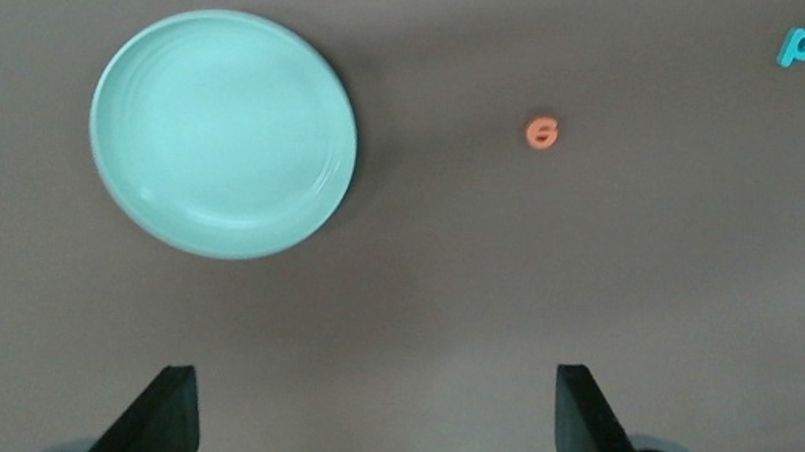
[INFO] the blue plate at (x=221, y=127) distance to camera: 19 inches
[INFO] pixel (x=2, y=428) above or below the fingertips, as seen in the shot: below
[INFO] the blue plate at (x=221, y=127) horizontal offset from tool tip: 6 inches to the left
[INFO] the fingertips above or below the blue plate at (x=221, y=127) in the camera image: below
